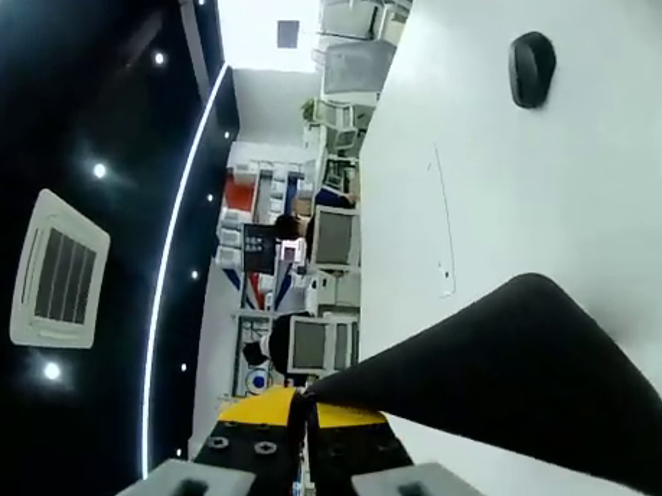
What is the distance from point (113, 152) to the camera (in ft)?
7.650

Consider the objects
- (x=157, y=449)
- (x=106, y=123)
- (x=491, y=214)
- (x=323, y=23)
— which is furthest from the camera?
(x=323, y=23)

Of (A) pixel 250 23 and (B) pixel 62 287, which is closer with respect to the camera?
(B) pixel 62 287

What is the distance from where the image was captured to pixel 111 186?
94.75 inches

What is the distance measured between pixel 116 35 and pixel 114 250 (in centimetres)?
222.8

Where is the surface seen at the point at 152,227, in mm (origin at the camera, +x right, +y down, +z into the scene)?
(-2203, -260, 3291)

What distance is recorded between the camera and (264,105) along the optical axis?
565.8 cm

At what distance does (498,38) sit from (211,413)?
5334 mm

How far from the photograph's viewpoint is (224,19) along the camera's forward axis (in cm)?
389.1

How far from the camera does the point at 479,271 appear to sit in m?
0.391

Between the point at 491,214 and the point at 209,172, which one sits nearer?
the point at 491,214

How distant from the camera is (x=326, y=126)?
3.493 meters

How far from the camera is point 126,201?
2692 millimetres

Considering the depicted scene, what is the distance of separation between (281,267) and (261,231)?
7.222 ft

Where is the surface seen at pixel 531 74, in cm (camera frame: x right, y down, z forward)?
(22.4, -18.5, 23.6)

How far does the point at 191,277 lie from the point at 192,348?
1173mm

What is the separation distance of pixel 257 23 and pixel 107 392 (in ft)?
18.759

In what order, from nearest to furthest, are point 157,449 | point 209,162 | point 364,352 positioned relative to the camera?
point 364,352, point 157,449, point 209,162

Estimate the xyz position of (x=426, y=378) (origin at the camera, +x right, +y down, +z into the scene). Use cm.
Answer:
(3.5, 4.7, 9.9)

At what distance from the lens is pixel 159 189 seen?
3409 mm

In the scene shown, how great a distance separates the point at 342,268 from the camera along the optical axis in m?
2.143

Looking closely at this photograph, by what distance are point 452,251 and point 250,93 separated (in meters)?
6.088

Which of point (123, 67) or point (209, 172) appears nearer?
point (123, 67)
